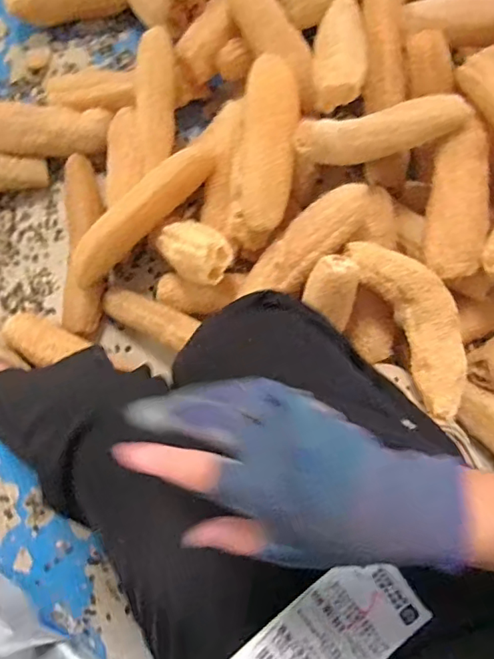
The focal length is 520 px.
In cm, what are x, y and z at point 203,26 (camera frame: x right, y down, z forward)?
(-6.5, -45.7, 78.8)

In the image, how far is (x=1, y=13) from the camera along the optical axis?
937mm

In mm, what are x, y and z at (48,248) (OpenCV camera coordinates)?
(-324, -132, 845)

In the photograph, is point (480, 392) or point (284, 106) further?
point (480, 392)

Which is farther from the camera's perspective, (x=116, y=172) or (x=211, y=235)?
(x=116, y=172)

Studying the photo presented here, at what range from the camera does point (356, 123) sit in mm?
674

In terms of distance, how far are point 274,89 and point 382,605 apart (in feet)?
1.893

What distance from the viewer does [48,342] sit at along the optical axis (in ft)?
2.429

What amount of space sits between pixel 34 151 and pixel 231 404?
731 mm

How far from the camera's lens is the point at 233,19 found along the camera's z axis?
2.542 feet

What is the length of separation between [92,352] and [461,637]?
21.40 inches

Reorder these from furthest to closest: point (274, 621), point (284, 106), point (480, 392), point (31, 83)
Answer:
1. point (31, 83)
2. point (480, 392)
3. point (284, 106)
4. point (274, 621)

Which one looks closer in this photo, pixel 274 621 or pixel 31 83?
pixel 274 621

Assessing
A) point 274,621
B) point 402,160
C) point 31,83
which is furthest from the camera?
point 31,83

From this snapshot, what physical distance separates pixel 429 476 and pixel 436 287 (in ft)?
1.469

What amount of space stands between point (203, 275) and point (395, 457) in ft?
1.436

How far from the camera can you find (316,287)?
65.2cm

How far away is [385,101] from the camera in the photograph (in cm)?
72.5

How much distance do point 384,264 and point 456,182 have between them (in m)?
0.155

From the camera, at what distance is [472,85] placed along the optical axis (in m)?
0.708

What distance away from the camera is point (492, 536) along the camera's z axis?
26.5 cm

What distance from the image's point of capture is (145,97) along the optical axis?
0.781 meters

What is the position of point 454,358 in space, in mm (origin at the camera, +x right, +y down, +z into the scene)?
(277, 39, 690)
